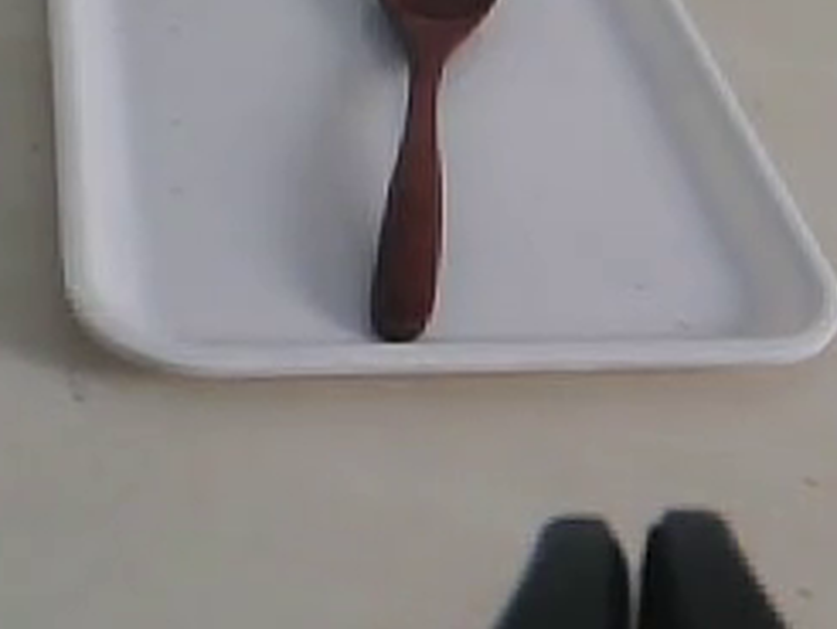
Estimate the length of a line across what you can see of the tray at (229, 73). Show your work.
Real size: about 19.9 cm
Opposite edges: (55, 102), (725, 89)
Size in the image = sqrt((725 - 55)^2 + (102 - 89)^2) = 670 px
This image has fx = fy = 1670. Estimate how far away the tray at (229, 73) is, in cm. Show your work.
Depth = focal length * real size / size in the image = 1670 * 19.9 / 670 = 49.6 cm
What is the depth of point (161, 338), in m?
0.380
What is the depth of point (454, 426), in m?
0.390
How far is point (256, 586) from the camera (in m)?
0.339
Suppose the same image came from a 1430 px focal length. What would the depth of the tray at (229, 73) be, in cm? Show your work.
Depth = focal length * real size / size in the image = 1430 * 19.9 / 670 = 42.5 cm
